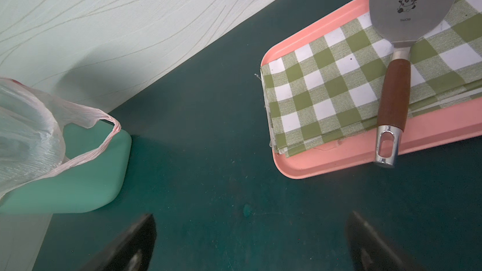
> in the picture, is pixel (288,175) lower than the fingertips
no
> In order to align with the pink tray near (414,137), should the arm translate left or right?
right
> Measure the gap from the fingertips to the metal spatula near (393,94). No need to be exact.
about 195 millimeters
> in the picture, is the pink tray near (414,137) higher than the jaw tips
yes
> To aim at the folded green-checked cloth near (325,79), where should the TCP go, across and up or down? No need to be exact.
right: 106 millimeters and up: 4 millimeters
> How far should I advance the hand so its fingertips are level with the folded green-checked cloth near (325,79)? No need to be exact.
about 206 millimeters
